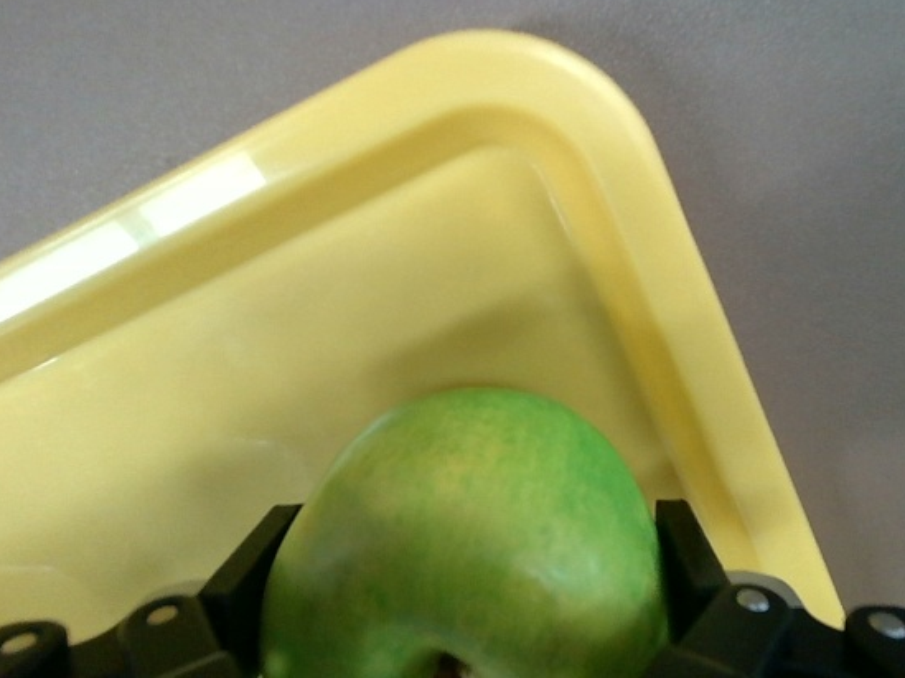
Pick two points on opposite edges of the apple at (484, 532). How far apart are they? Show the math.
True size ≈ 7.2 cm
Endpoints: (287, 532), (655, 532)
Apparent size = 655 − 287 = 368 px
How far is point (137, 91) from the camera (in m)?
0.154
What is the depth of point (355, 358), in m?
0.166
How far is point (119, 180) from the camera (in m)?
0.161
